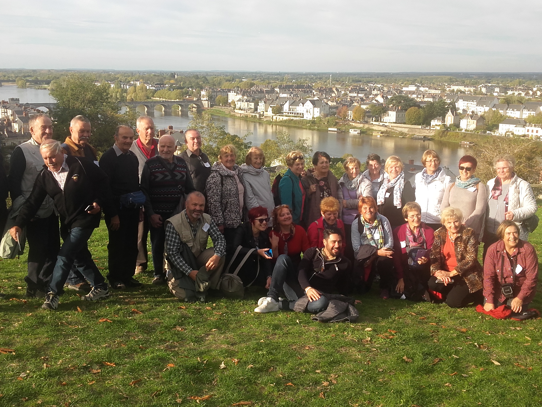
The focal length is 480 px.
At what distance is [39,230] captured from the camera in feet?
13.6

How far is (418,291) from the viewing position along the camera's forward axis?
489 cm

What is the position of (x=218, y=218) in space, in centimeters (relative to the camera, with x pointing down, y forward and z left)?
(15, 481, 53)

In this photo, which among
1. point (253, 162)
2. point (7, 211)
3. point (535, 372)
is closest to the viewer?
point (535, 372)

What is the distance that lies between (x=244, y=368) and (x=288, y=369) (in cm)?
30

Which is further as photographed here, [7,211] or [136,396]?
[7,211]

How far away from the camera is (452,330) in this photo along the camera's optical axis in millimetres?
4115

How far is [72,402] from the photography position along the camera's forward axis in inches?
108

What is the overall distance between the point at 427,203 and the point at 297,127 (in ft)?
229

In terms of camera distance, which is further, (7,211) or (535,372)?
(7,211)

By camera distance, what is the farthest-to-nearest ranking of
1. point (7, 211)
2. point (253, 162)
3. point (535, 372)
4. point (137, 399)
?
point (253, 162)
point (7, 211)
point (535, 372)
point (137, 399)

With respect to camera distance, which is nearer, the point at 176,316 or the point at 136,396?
the point at 136,396

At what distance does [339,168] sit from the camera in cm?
3255

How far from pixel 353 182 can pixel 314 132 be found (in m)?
64.4

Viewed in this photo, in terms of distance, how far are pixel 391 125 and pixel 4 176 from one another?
233 feet

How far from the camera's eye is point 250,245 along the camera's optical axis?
483 cm

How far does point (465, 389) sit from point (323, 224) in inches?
80.8

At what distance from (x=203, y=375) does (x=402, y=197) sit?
319 centimetres

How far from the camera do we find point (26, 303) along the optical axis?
13.4 feet

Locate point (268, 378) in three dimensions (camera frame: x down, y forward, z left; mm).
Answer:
(1147, 3175, 20)

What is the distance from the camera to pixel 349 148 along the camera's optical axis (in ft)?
170

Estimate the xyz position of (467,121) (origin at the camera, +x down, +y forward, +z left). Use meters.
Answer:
(-11.94, 72.26, -28.73)

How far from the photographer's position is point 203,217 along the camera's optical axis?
178 inches
